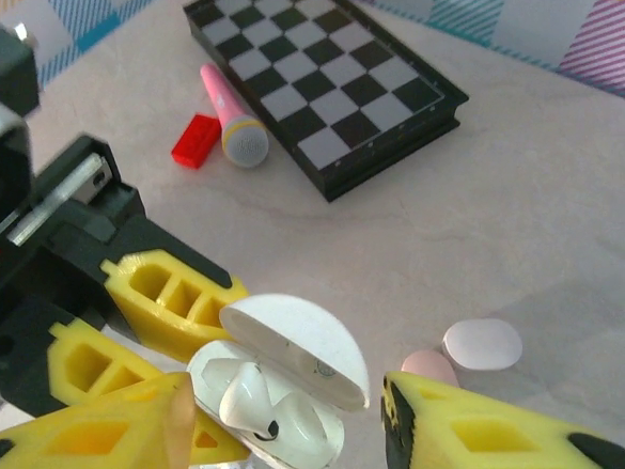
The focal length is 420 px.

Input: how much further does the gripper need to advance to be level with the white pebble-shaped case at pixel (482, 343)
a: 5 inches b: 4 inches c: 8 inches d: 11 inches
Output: c
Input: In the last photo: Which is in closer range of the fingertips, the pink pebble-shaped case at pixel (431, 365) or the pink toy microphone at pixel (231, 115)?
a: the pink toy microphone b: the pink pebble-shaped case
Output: b
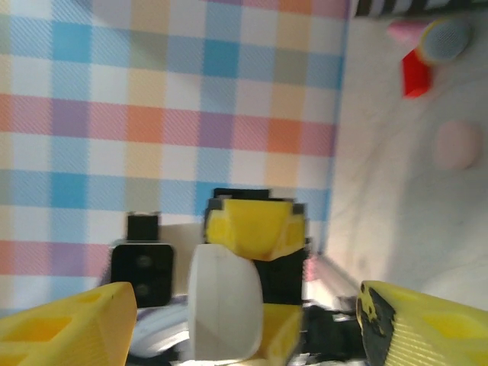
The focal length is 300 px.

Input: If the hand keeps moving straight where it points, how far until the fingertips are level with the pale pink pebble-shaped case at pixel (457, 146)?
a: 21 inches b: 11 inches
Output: b
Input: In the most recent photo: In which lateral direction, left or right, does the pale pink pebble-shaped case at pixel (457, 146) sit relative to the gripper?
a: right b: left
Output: a
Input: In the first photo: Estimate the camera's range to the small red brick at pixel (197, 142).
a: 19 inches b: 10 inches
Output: a
